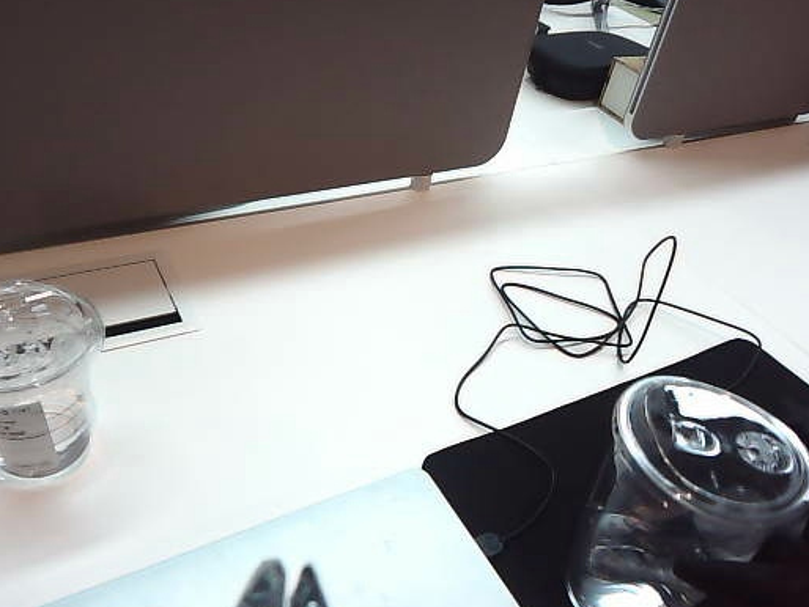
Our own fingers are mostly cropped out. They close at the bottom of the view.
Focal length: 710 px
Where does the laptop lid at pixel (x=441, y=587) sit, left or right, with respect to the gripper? Right
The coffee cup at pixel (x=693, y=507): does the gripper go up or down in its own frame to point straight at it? Down
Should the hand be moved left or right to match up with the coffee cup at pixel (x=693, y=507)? Right
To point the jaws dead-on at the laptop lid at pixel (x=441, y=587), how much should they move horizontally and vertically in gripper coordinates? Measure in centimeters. 5.5cm to the right / 27.0cm down
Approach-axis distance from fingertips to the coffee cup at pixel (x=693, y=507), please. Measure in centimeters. Approx. 17.9cm
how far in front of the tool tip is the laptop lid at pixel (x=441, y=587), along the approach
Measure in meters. Approx. 0.224m
